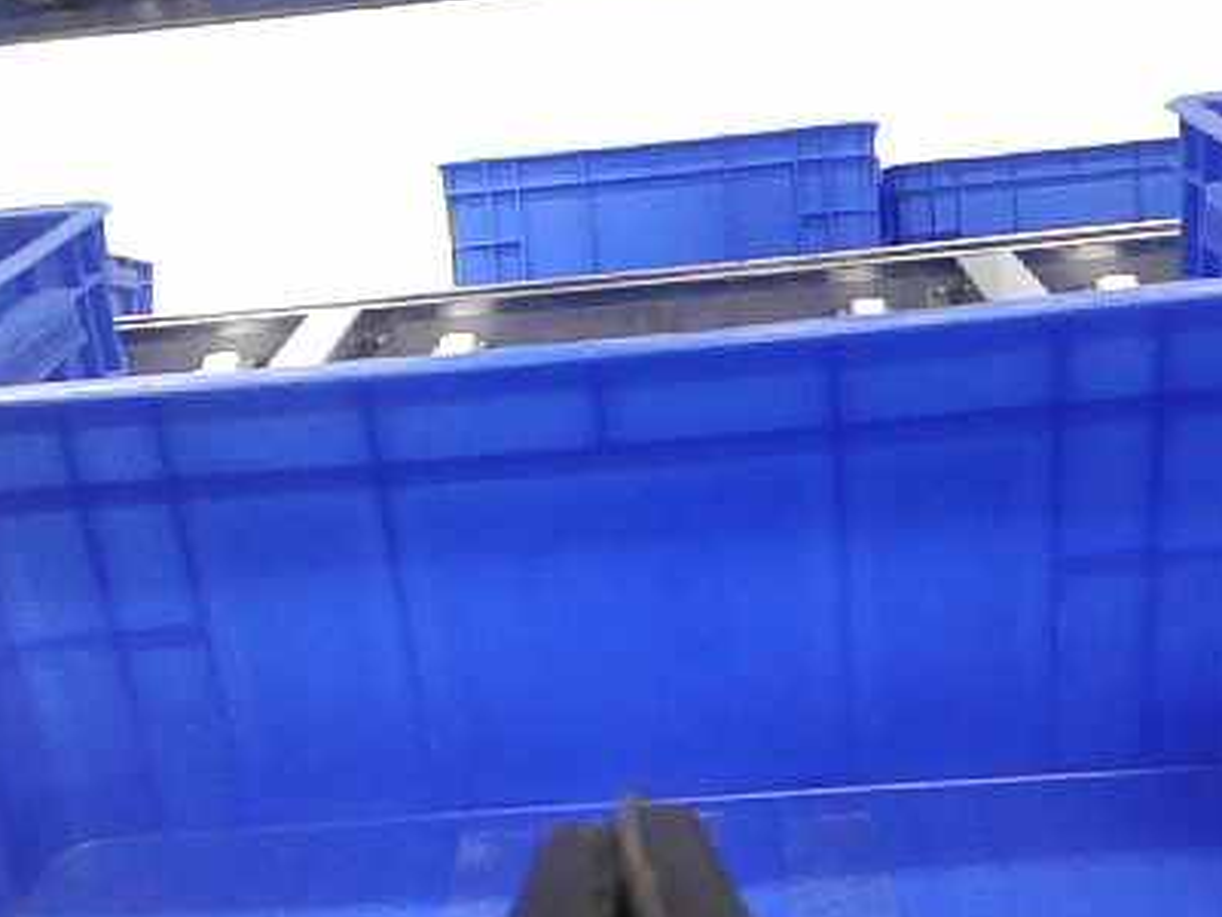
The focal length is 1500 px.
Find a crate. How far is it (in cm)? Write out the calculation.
Location: (774, 194)
Opposite edges: (455, 226), (877, 183)
Apparent size = sqrt((877 - 455)^2 + (226 - 183)^2) = 424 px
Real size: about 41.6 cm
Depth = focal length * real size / apparent size = 1500 * 41.6 / 424 = 147.2 cm
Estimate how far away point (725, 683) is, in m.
0.481
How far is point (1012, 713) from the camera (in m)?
0.481
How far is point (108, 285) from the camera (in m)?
0.759
